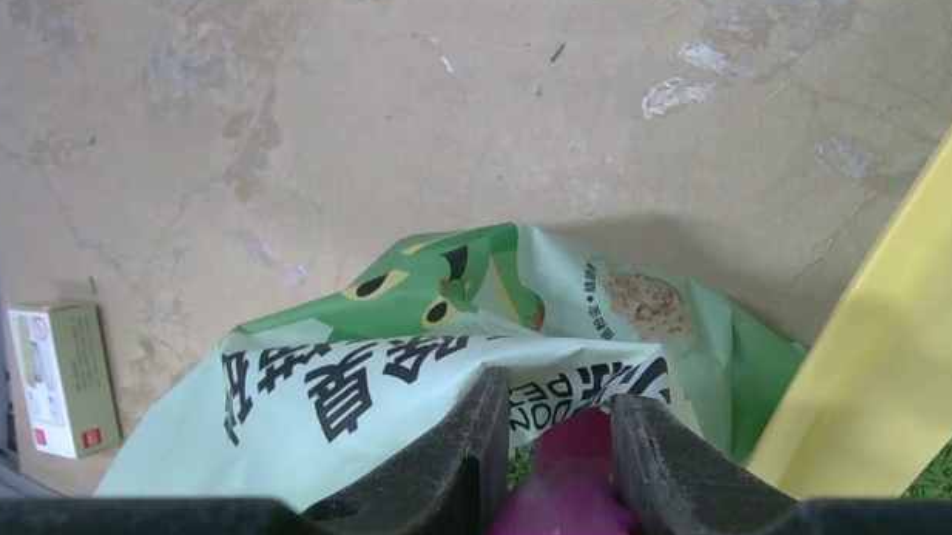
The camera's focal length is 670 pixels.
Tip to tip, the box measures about 4.5 in.
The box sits 18.4 in from the camera.
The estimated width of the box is 2.4 in.
